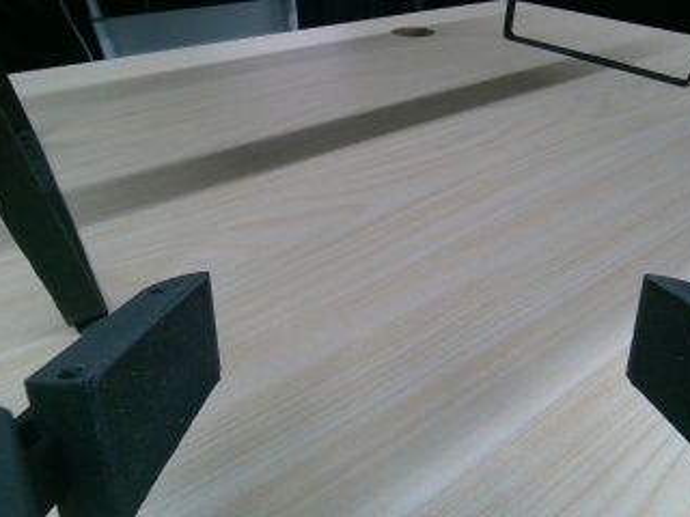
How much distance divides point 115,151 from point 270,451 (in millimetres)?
238

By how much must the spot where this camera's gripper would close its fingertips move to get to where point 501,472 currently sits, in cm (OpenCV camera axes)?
(2.4, 5.1, 1.2)

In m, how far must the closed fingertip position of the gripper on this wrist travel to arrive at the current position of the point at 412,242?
0.102

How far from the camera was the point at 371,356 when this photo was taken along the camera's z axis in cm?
16.0

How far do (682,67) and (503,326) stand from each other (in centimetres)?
42.9

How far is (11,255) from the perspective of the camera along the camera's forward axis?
0.217 meters

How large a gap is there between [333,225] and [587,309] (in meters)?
0.117

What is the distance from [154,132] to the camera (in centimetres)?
32.5

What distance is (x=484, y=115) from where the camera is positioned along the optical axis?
0.335m

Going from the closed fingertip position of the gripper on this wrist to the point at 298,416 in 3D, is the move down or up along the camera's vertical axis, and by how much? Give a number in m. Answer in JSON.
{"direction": "down", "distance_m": 0.040}

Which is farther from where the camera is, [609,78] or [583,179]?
[609,78]

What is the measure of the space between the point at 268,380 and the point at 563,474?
3.63 inches

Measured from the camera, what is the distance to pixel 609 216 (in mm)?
224

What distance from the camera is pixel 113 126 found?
1.103 feet

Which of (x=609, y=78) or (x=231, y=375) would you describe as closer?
(x=231, y=375)

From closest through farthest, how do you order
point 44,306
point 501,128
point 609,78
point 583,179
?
1. point 44,306
2. point 583,179
3. point 501,128
4. point 609,78

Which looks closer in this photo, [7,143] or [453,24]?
[7,143]

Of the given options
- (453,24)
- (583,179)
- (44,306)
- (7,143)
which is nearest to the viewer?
(7,143)

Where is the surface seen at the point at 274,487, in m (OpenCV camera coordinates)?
(-0.018, 0.061, 0.125)

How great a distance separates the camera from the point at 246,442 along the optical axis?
0.448 feet

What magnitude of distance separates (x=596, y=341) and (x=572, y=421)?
38mm

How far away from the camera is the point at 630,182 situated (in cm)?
25.1

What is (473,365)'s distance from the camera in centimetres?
15.5

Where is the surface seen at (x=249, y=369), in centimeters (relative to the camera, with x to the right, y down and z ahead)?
(-3.1, 3.7, 15.8)

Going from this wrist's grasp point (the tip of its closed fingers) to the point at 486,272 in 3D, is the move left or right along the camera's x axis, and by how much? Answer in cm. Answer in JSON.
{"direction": "right", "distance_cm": 4.1}

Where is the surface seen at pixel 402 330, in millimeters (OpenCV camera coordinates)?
(21, 26, 169)

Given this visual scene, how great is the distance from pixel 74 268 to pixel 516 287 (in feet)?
0.521
